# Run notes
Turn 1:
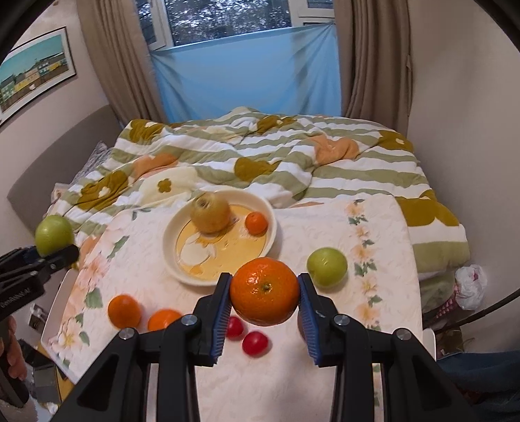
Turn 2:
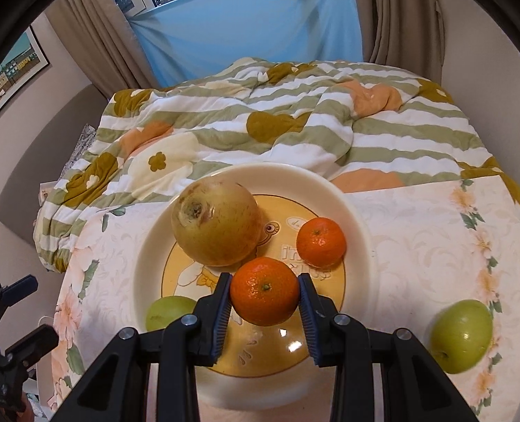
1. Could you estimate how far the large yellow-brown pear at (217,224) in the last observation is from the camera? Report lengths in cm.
13.7
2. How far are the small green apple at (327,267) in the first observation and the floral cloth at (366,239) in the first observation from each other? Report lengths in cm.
11.6
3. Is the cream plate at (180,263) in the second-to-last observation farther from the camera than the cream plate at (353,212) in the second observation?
yes
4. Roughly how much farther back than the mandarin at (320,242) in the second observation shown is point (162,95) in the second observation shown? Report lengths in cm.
60.2
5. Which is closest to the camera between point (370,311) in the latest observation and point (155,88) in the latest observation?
point (370,311) in the latest observation
